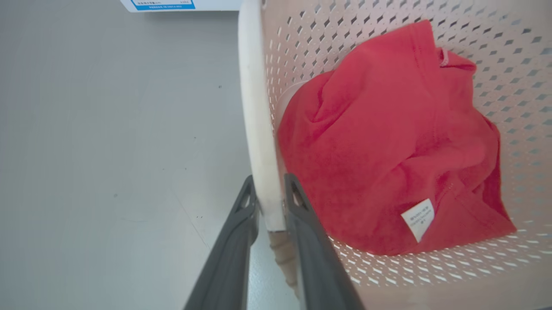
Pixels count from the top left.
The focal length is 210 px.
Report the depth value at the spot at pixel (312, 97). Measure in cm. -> 20.5
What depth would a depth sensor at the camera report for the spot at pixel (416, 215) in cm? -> 17.0
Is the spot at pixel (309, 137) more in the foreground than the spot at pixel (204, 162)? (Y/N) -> Y
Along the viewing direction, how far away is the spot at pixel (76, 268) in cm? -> 20.9
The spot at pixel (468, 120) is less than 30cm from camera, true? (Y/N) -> Y
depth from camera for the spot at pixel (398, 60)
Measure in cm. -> 18.7
